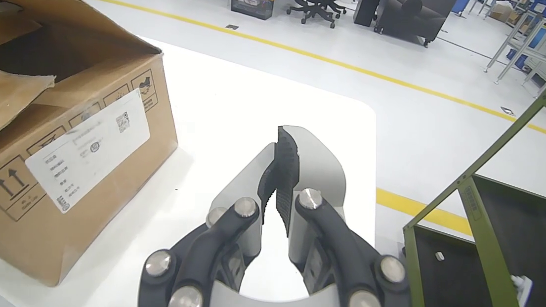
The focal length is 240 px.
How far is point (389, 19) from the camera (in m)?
3.141
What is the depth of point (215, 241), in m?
0.074
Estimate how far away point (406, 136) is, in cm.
173.5
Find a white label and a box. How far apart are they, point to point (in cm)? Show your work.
White label: pixel (87, 144), depth ~ 23.1 cm
Box: pixel (72, 129), depth ~ 21.2 cm
Difference in the image plane ~ 1.4 cm
Depth difference = 23.1 - 21.2 = 1.9 cm
Total distance = sqrt(difference in the image plane**2 + depth difference**2) = sqrt(1.4**2 + 1.9**2) = 2.4 cm
